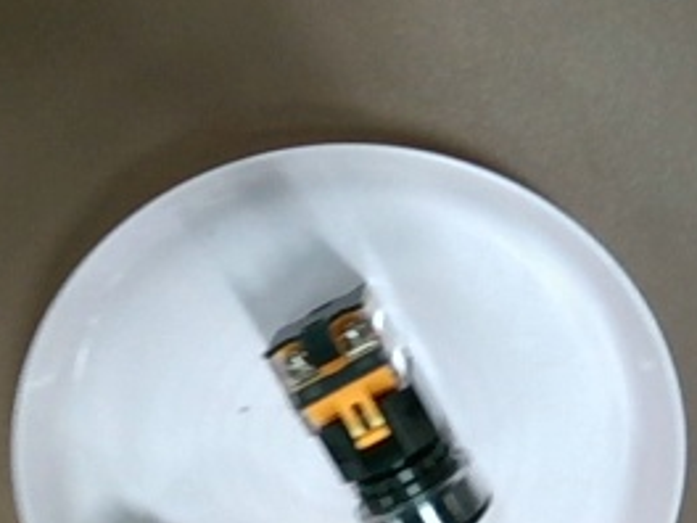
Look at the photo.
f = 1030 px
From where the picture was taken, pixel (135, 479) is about 302 millimeters away.
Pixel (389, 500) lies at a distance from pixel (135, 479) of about 83 millimeters.
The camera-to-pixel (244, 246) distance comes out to 283 millimeters.
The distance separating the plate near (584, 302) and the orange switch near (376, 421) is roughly 70 millimeters.
